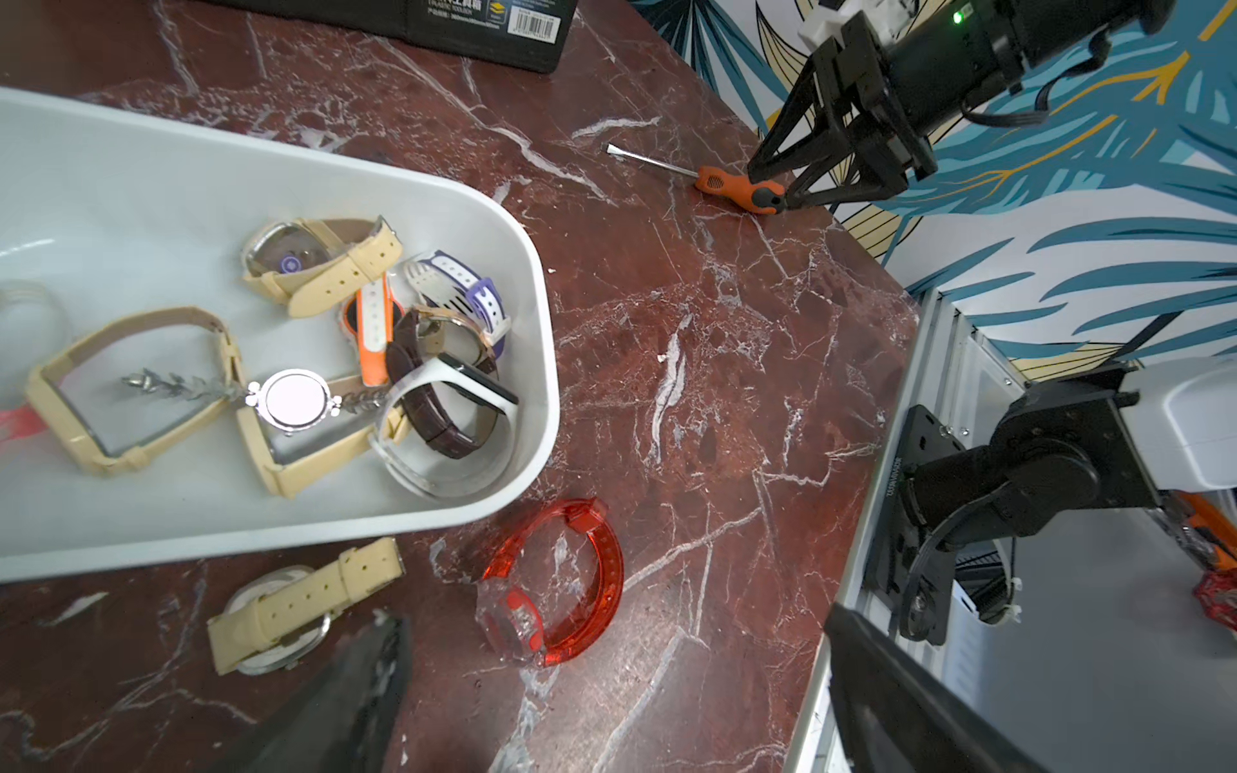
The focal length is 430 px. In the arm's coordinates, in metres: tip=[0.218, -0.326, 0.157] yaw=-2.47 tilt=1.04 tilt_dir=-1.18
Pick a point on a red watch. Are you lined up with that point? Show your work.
Red watch: at (509, 618)
Going straight down, the gripper lands at: (502, 636)
Gap right in the picture ≈ 0.000 m
Gap up in the picture ≈ 0.006 m
Picture right, in the arm's axes = (cos(yaw), sin(yaw)) = (cos(-2.47), sin(-2.47)) = (-0.783, -0.622)
Picture up, in the arm's axes = (-sin(yaw), cos(yaw)) = (0.622, -0.783)
Move = gap right × picture right + gap up × picture up = 0.000 × (-0.783, -0.622) + 0.006 × (0.622, -0.783) = (0.004, -0.005) m
Goal = tip + move = (0.218, -0.326) + (0.004, -0.005) = (0.222, -0.331) m
Length of the move = √(0.004² + (-0.005)²) = 0.006 m
Lined up (within 0.02 m)? 0.006 < 0.02, so yes
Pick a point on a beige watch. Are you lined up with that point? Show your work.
Beige watch: at (354, 259)
Going straight down, the gripper lands at: (502, 636)
Gap right in the picture ≈ -0.093 m
Gap up in the picture ≈ 0.142 m
Picture right, in the arm's axes = (cos(yaw), sin(yaw)) = (cos(-2.47), sin(-2.47)) = (-0.783, -0.622)
Picture up, in the arm's axes = (-sin(yaw), cos(yaw)) = (0.622, -0.783)
Move = gap right × picture right + gap up × picture up = -0.093 × (-0.783, -0.622) + 0.142 × (0.622, -0.783) = (0.161, -0.053) m
Goal = tip + move = (0.218, -0.326) + (0.161, -0.053) = (0.379, -0.379) m
Length of the move = √(0.161² + (-0.053)²) = 0.169 m
Lined up (within 0.02 m)? 0.169 ≥ 0.02, so no
